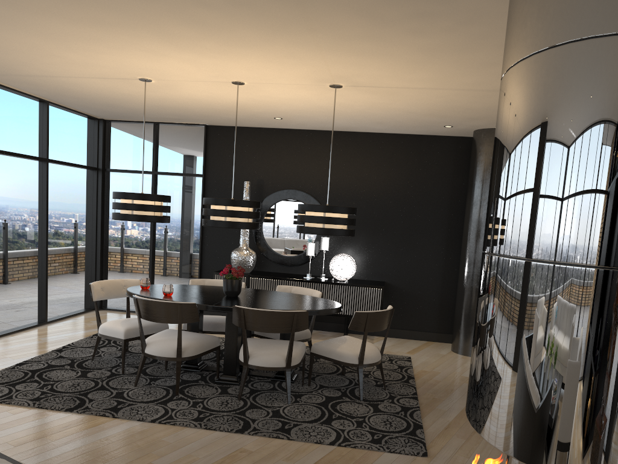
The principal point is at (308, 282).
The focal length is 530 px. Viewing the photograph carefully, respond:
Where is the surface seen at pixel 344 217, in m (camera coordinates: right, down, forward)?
(0.32, -0.58, 4.76)

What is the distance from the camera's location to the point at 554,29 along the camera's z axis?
1471mm

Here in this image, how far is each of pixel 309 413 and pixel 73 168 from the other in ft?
16.3

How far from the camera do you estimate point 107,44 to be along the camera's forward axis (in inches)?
156

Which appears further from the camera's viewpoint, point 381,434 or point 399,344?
point 399,344

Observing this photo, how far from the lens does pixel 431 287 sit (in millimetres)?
7182

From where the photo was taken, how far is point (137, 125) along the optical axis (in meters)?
7.53

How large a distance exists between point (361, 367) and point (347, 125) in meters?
3.38

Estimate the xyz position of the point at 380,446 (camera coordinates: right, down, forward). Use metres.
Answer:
(0.50, 1.14, 3.71)

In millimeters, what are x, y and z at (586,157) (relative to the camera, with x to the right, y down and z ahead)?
(735, -332, 1409)

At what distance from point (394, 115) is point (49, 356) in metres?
4.41

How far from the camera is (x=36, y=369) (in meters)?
4.87

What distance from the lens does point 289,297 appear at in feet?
17.2

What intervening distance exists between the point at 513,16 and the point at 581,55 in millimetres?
392

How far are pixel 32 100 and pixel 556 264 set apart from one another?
255 inches

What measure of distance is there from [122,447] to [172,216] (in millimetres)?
4671

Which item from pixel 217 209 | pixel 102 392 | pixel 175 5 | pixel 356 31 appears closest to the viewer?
pixel 175 5

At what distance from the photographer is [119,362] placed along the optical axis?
207 inches

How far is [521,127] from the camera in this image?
5.23 ft

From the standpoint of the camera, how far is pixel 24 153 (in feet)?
20.2

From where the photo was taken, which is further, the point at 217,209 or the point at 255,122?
the point at 255,122

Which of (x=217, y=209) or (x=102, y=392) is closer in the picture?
(x=102, y=392)

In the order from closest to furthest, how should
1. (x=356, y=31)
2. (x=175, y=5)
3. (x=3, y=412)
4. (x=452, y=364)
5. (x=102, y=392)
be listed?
1. (x=175, y=5)
2. (x=356, y=31)
3. (x=3, y=412)
4. (x=102, y=392)
5. (x=452, y=364)
